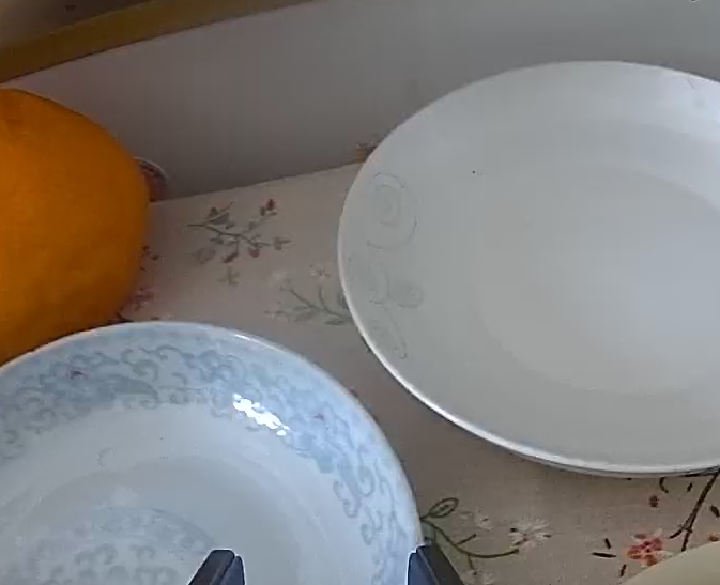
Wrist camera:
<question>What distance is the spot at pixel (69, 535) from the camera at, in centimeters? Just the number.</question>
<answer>21.0</answer>
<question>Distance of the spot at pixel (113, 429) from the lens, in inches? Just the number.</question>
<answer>9.0</answer>
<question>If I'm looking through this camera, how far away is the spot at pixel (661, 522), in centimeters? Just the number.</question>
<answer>20.0</answer>
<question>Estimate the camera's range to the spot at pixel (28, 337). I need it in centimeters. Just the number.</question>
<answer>25.6</answer>
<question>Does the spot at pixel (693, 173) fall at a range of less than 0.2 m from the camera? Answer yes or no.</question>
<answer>No.</answer>
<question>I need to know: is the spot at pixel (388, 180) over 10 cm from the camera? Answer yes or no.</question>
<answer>Yes.</answer>
